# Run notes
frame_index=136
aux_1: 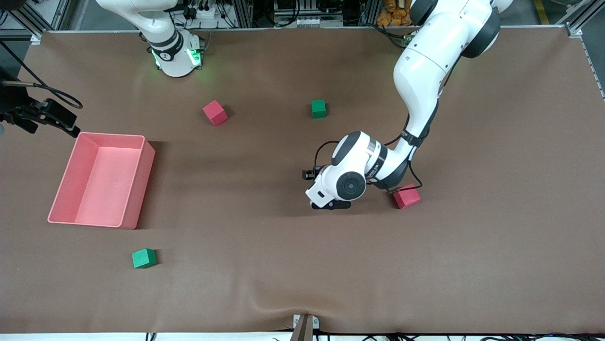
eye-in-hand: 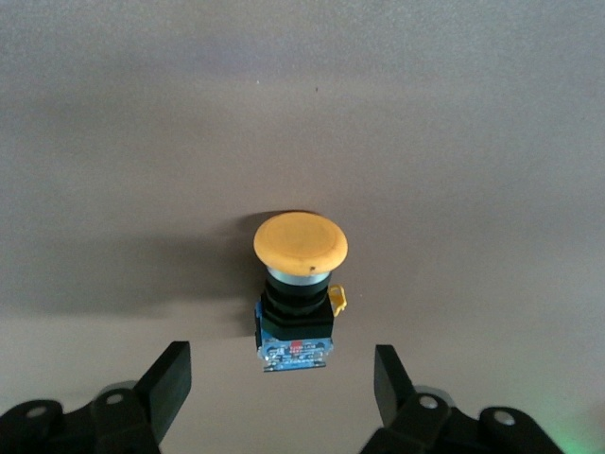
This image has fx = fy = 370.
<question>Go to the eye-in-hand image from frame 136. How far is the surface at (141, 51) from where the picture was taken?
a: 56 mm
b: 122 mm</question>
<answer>b</answer>
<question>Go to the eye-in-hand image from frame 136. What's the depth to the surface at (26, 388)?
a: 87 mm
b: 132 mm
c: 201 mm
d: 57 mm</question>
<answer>c</answer>
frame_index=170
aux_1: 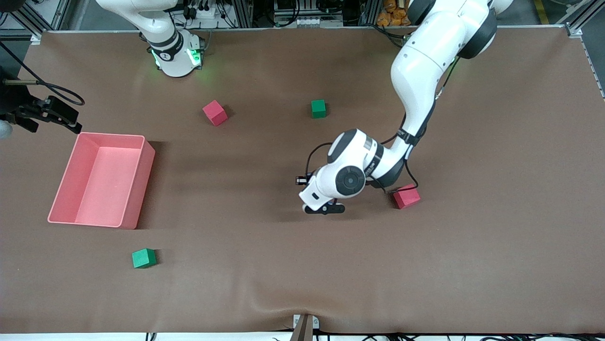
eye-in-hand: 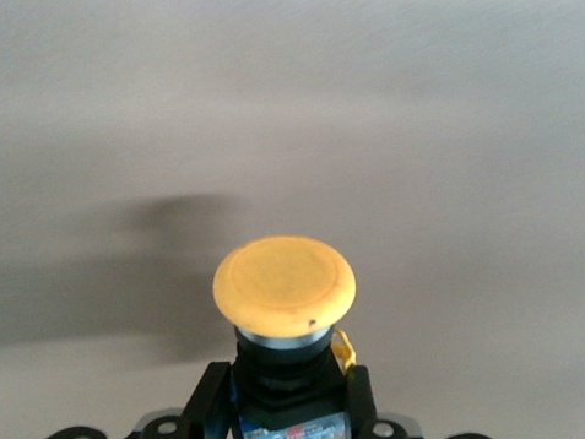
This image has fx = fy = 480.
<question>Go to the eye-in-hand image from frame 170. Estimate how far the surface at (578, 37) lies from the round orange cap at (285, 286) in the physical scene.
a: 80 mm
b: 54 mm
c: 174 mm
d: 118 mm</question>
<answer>c</answer>
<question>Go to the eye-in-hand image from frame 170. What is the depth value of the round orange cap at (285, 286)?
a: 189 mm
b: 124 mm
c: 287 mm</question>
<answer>b</answer>
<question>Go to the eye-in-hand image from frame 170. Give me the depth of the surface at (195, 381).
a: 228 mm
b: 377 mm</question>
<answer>a</answer>
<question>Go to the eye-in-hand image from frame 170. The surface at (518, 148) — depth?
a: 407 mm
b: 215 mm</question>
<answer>b</answer>
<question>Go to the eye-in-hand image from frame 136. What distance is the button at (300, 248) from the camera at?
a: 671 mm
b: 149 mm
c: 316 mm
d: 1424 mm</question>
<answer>b</answer>
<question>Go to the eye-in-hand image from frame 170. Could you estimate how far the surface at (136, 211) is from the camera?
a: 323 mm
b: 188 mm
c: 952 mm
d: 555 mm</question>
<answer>b</answer>
